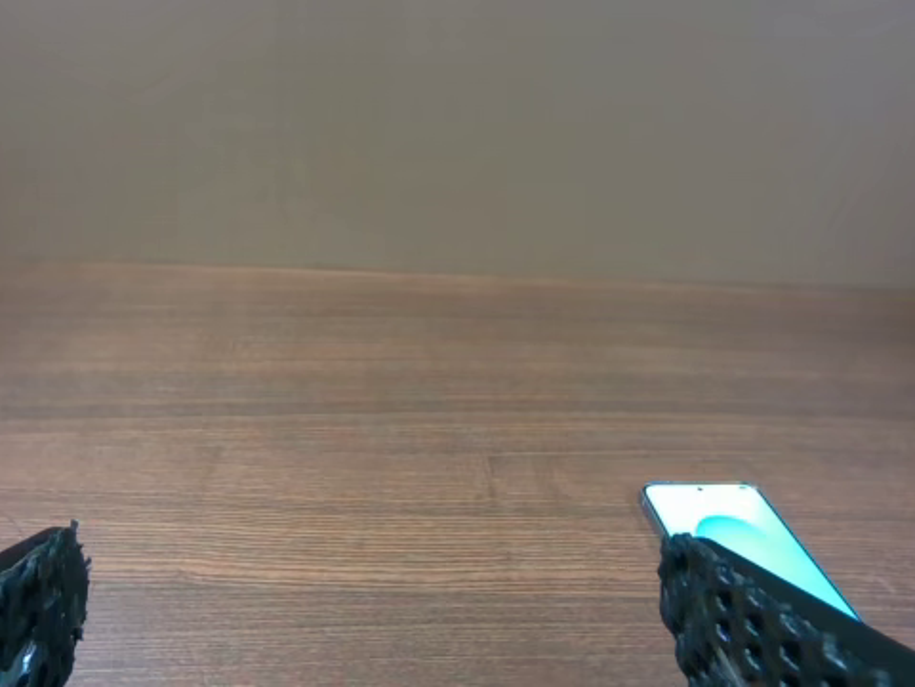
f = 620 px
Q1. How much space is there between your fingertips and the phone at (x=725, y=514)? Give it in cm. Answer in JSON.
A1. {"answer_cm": 31.4}

